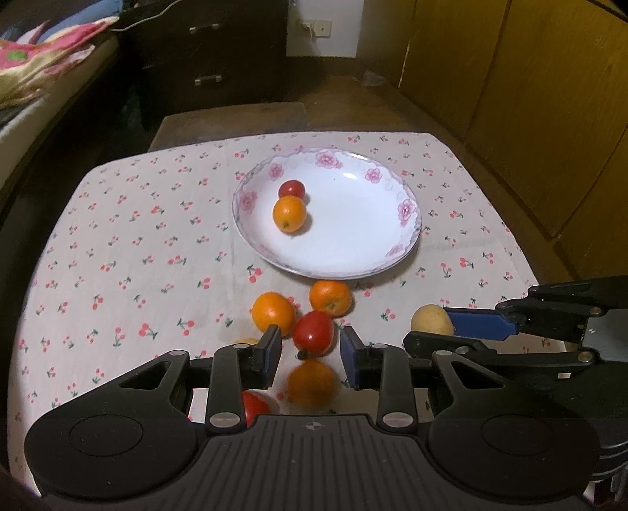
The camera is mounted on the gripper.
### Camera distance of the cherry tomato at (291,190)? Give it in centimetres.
29.4cm.

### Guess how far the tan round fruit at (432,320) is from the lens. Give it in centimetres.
16.5cm.

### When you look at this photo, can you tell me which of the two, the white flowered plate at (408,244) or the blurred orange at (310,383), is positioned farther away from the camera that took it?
The white flowered plate.

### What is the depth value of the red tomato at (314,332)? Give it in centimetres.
21.1cm.

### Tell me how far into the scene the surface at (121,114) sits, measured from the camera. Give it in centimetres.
66.8cm.

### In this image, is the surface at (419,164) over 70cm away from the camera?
No.

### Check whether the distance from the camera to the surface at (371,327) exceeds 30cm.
No.

